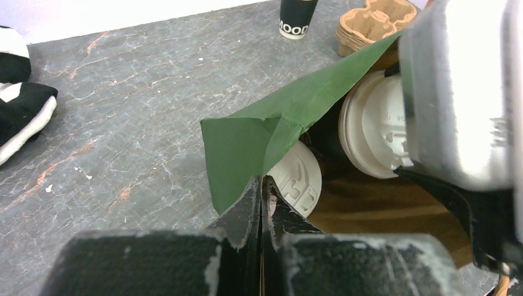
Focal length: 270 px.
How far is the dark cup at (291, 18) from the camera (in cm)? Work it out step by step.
Real size ≈ 6.5 cm
Edge pixels: (280, 18), (311, 20)
Size in the image = √((311 - 280)² + (20 - 18)²) = 31 px
Distance from the camera = focal length × real size / size in the image = 270 × 6.5 / 31 = 56.6 cm
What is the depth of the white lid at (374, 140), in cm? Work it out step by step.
Real size ≈ 7.6 cm
Edge pixels: (366, 78), (379, 177)
Size in the image = √((379 - 366)² + (177 - 78)²) = 100 px
Distance from the camera = focal length × real size / size in the image = 270 × 7.6 / 100 = 20.5 cm
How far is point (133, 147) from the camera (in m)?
0.396
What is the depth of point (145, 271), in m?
0.030
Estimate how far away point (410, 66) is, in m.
0.063
